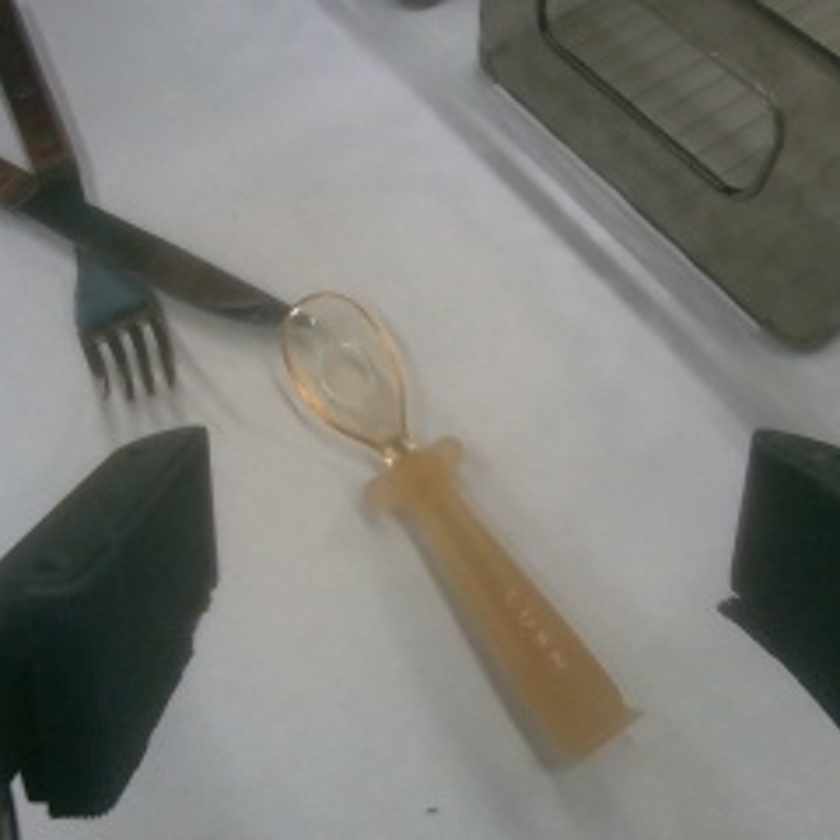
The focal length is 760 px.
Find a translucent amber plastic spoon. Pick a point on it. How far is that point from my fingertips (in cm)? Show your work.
Where the fingertips would meet: at (465, 465), depth ≈ 11.2 cm
Translucent amber plastic spoon: at (561, 698), depth ≈ 16.6 cm
Ahead = object depth − fingertip depth = 16.6 − 11.2 = 5.4 cm
Right of the fingertips ≈ 2.5 cm
Down from the fingertips ≈ 5.4 cm
Total distance = √(ahead² + right² + down²) = √(5.4² + 2.5² + 5.4²) = 8.0 cm
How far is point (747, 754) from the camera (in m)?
0.16
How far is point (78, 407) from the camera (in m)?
0.21
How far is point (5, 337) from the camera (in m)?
0.22
